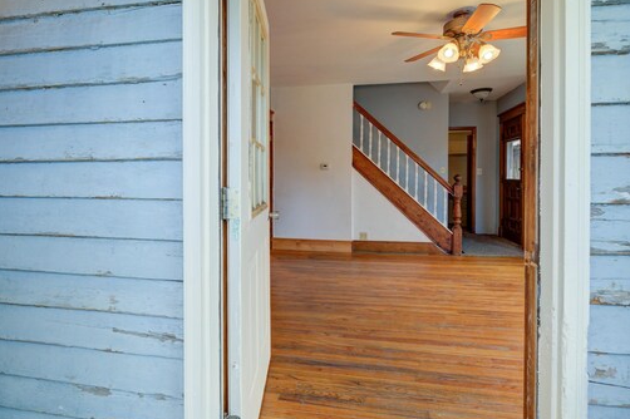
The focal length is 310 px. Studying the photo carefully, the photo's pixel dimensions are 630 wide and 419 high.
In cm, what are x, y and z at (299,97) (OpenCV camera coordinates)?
(-27, -176, 473)

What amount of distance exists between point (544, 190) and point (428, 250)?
4.11m

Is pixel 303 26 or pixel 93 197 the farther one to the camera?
pixel 303 26

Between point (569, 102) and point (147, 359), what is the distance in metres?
1.44

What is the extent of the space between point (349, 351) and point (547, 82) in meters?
1.83

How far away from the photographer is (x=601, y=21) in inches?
32.7

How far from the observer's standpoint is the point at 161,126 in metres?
0.95

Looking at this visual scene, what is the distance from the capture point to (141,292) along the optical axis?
99 cm

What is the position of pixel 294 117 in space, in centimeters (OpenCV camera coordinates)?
(-35, -146, 478)

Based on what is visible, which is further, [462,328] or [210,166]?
[462,328]

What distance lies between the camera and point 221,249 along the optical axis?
1.02 meters

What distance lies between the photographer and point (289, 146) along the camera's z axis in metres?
4.84

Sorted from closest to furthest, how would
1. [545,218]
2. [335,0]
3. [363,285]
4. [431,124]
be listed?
[545,218], [335,0], [363,285], [431,124]

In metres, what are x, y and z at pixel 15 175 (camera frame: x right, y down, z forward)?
(-1.06, -0.12, 1.02)

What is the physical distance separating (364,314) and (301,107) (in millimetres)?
3280

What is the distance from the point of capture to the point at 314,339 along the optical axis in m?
2.26

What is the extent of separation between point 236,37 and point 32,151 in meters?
0.81

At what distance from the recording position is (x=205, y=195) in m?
0.93

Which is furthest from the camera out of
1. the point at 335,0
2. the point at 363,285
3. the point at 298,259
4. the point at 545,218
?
the point at 298,259

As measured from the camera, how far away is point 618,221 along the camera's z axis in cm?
87

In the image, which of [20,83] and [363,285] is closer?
[20,83]

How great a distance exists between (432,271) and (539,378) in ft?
10.0

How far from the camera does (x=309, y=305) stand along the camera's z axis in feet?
9.37
